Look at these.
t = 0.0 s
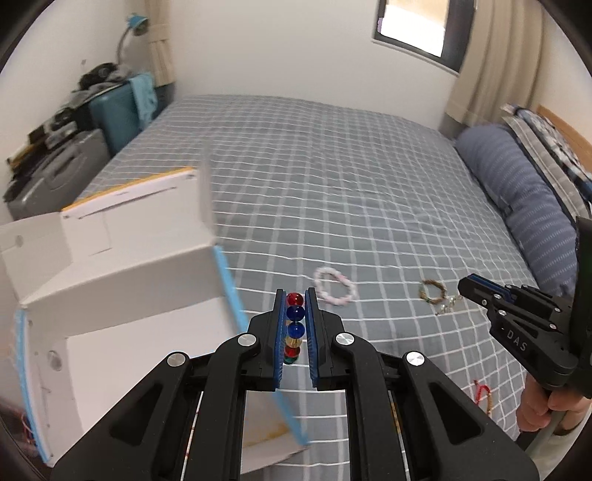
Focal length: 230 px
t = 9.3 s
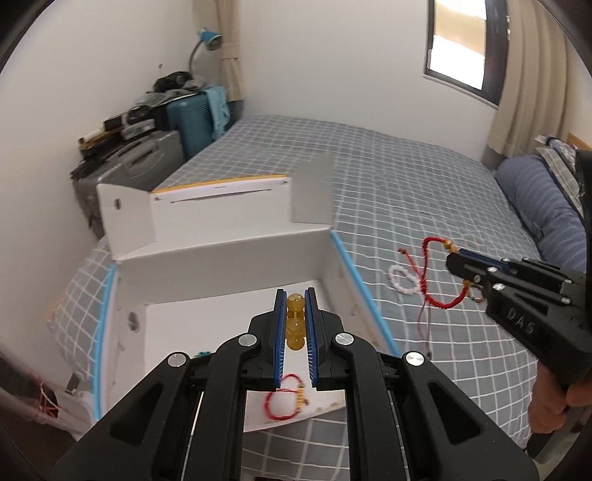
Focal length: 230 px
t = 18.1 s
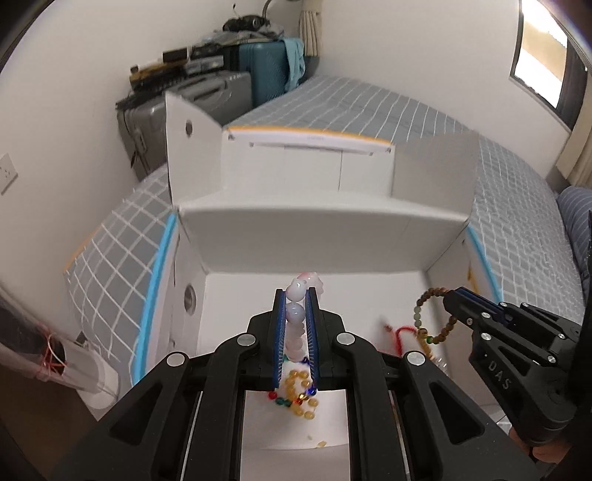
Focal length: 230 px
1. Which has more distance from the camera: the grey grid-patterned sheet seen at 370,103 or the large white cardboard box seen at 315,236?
The grey grid-patterned sheet
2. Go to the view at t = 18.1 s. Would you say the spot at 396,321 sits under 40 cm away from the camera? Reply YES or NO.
YES
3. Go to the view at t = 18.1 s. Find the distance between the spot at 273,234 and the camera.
22.9 cm
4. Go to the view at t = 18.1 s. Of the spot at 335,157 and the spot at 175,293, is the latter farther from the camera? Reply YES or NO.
NO
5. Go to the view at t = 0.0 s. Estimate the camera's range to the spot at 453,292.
37.3 cm
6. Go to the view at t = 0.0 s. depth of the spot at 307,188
55.7 cm
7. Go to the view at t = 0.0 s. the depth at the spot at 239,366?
6.4 cm
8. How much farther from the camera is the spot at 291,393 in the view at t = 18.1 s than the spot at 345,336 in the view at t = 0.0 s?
12.5 cm
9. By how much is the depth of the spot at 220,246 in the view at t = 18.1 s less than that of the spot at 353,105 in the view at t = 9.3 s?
76.1 cm
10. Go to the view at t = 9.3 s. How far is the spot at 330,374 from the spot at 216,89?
122.6 cm
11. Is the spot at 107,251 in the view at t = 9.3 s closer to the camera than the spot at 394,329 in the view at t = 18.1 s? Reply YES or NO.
NO
